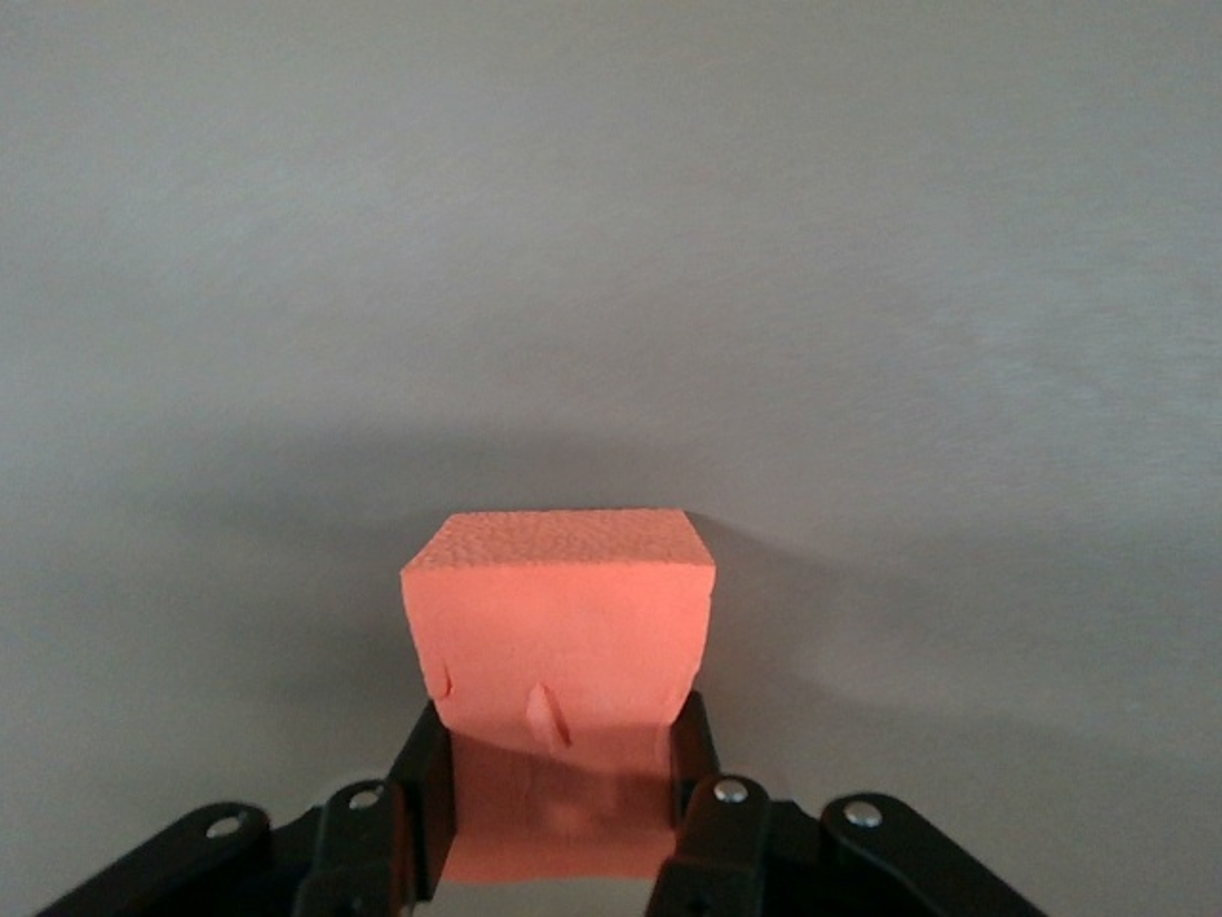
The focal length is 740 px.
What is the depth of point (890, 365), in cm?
16.8
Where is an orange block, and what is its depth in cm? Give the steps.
Pixel: (558, 621)
Endpoints: (431, 698), (689, 691)
Span in pixels = √((689 − 431)² + (698 − 691)²) = 258 px
Real span ≈ 4.8 cm
Depth = focal length × real span ÷ span in pixels = 740 × 4.8 ÷ 258 = 13.8 cm
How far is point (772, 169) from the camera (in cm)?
16.8
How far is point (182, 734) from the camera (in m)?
0.199
